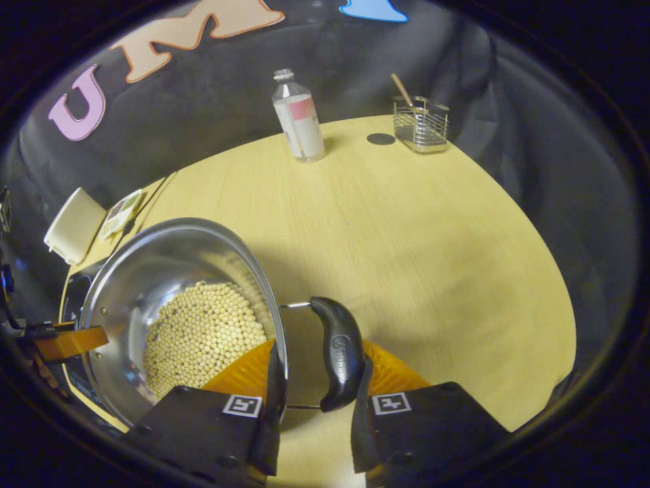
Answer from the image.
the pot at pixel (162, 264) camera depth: 19.4 centimetres.
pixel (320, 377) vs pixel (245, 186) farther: Pixel (245, 186).
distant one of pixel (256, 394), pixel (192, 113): Pixel (192, 113).
